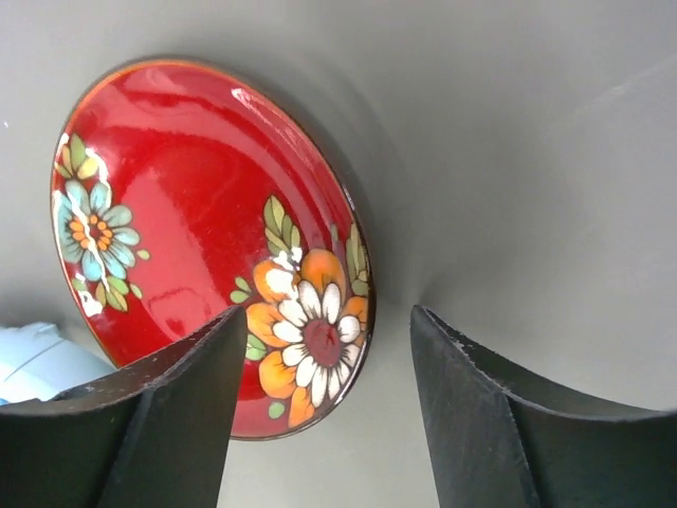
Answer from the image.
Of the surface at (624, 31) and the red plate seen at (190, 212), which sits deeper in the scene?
the red plate seen at (190, 212)
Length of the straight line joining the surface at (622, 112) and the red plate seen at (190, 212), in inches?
6.0 in
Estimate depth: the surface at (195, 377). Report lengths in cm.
9.3 cm
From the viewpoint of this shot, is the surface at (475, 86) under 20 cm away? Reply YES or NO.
YES
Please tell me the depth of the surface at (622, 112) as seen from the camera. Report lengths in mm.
112 mm
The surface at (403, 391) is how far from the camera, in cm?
16.7 cm
